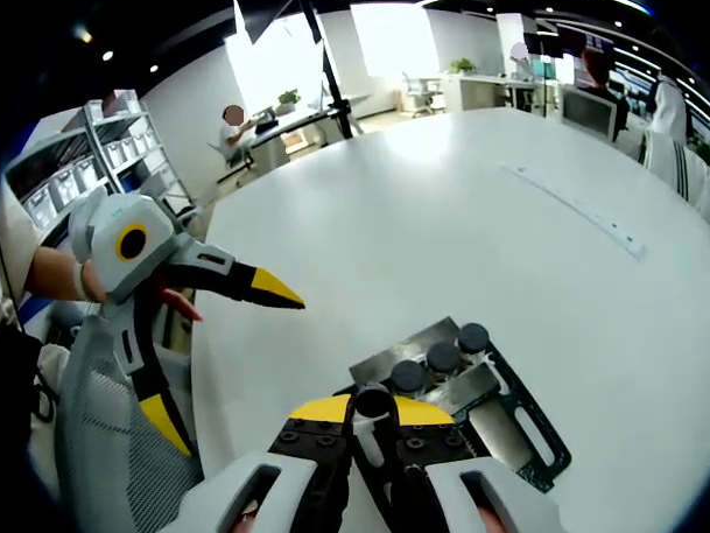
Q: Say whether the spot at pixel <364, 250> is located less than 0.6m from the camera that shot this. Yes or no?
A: Yes
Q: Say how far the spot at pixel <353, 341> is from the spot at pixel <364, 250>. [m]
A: Straight line: 0.122m.
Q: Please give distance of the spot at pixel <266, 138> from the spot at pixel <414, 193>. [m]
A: About 0.536m apart.
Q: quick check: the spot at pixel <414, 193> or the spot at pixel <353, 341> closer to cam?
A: Closer: the spot at pixel <353, 341>
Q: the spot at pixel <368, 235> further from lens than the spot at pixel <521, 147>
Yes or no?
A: No
